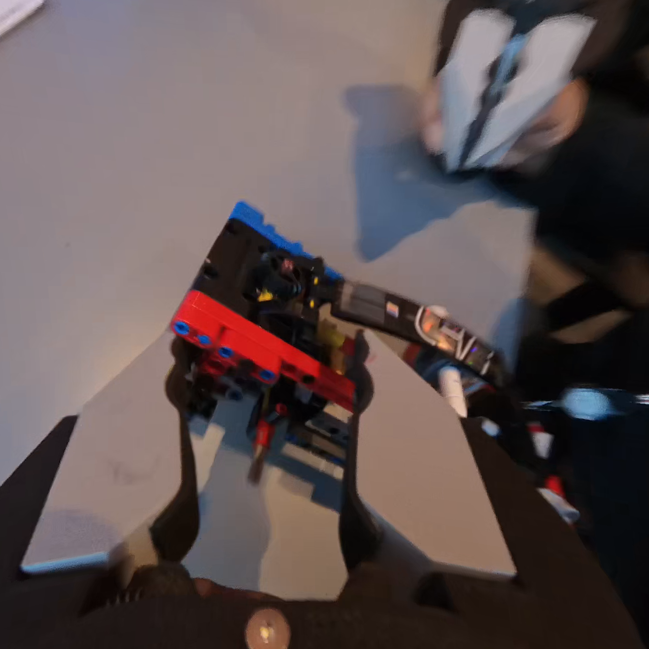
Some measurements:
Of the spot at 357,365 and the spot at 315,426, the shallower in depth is the spot at 357,365.
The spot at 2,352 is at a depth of 14.5 cm.
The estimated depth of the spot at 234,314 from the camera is 12.8 cm.
